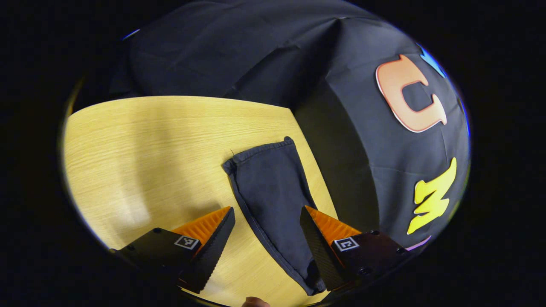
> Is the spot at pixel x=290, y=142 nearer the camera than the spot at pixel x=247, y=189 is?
no
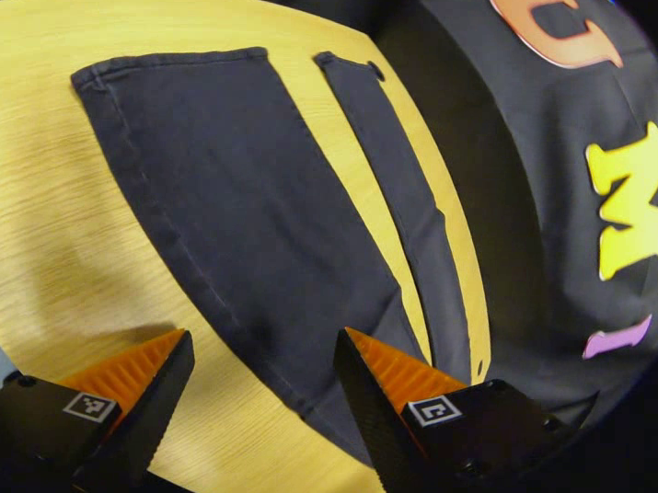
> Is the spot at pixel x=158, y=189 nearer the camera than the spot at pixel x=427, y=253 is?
yes
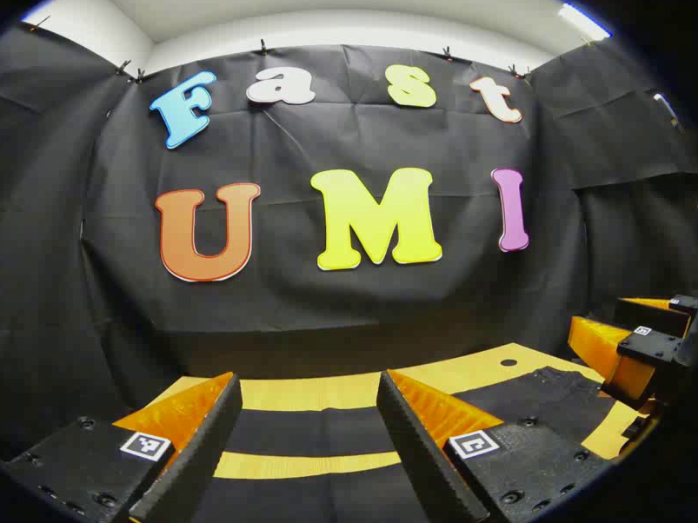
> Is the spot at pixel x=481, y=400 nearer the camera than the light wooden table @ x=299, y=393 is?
yes
